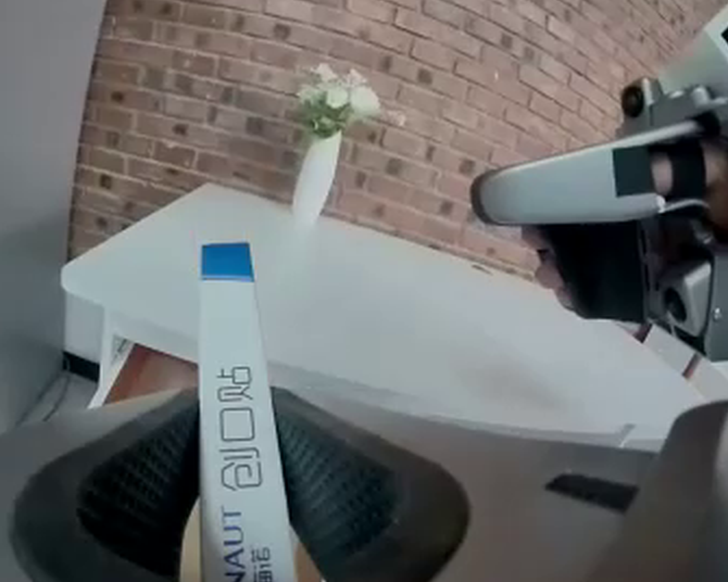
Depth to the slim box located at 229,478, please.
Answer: around 4 in
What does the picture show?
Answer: A gripper holds a slim white box with a blue end in front of a white table with a vase of flowers, with another device at the right and a brick wall behind.
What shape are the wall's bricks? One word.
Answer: Rectangular
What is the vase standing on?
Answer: The white table
